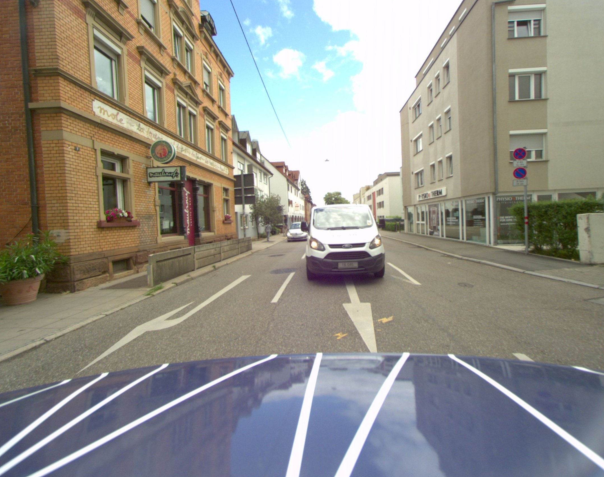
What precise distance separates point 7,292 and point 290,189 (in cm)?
4308

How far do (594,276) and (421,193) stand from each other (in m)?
14.4

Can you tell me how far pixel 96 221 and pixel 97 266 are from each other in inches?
47.5

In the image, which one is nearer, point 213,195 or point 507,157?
point 507,157

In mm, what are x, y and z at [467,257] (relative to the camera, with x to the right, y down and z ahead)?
(6494, 754, 9646)

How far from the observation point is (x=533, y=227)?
858cm

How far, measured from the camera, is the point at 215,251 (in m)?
10.4

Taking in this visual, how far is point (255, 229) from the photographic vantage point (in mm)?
28973

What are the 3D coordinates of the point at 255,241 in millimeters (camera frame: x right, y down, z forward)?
(-4098, 225, 23886)

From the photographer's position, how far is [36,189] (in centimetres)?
641

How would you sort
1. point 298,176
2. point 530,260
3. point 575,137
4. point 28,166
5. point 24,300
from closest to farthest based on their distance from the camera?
1. point 24,300
2. point 28,166
3. point 530,260
4. point 575,137
5. point 298,176

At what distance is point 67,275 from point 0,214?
7.17 ft

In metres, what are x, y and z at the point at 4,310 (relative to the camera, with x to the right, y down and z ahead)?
(-5.93, 1.42, 5.71)

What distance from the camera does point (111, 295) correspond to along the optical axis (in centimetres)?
676

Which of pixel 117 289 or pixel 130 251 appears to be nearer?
pixel 117 289

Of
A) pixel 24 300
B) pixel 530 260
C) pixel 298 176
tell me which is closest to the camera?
pixel 24 300

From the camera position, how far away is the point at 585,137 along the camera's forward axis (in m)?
10.3

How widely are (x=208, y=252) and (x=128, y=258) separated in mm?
2362

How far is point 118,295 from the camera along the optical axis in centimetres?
667

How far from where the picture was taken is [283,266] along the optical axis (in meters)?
9.93

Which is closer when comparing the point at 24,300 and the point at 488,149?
the point at 24,300

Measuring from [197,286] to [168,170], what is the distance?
202 inches

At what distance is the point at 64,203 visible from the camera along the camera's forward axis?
643 centimetres
